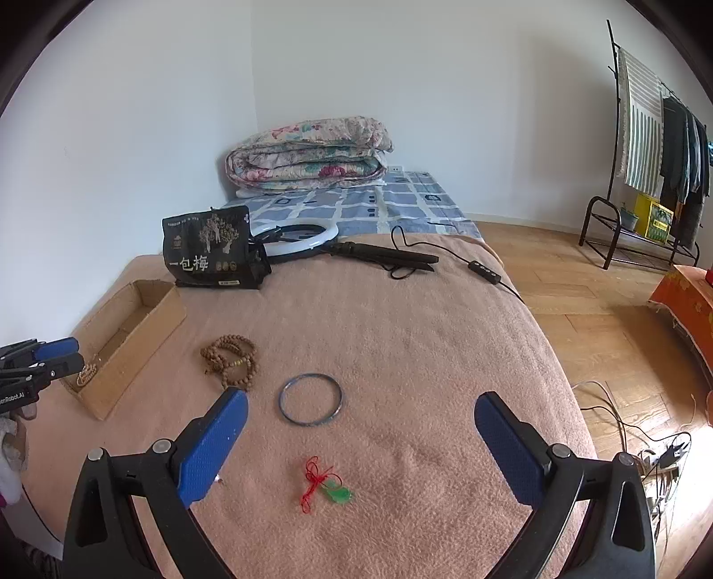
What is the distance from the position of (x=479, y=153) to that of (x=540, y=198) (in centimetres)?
54.4

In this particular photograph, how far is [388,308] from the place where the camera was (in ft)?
1.346

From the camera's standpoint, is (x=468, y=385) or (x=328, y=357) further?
(x=328, y=357)

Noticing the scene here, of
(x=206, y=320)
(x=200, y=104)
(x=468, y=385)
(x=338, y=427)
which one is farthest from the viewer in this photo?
(x=200, y=104)

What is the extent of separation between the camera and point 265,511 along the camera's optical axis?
0.614ft

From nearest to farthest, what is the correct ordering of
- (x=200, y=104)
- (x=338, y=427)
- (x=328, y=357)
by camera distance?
1. (x=338, y=427)
2. (x=328, y=357)
3. (x=200, y=104)

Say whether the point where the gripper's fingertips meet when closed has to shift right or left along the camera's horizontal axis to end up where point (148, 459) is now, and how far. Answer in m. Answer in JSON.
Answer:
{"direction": "left", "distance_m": 0.062}

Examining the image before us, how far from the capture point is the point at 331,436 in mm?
251

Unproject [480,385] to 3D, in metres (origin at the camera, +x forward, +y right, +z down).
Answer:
(0.287, 0.141, 0.088)

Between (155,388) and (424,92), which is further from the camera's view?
(424,92)

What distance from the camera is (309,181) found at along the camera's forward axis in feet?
3.629

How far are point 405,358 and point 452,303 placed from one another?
14.1 cm

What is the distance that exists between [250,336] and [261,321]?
0.113ft

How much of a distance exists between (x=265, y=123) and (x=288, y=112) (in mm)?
160

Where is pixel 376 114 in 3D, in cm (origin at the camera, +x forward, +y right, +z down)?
(127.2, 10.3, -111.0)

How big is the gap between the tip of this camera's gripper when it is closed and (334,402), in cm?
16.9

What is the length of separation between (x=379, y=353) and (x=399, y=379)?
0.046 m

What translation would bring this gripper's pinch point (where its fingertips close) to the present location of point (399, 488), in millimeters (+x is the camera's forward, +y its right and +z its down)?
(75, 35, 122)

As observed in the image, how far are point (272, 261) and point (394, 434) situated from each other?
42.3 cm

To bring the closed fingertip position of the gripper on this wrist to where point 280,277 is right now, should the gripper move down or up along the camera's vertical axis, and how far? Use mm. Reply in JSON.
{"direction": "up", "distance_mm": 98}

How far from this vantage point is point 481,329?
0.357 m

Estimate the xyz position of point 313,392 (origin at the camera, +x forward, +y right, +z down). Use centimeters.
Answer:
(29.5, -4.9, 9.3)

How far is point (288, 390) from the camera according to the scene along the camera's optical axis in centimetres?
29.6

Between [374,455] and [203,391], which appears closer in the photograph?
[374,455]

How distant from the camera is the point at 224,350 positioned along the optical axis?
351mm

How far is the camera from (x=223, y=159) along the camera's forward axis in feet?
3.498

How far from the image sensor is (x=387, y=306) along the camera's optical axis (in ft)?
1.361
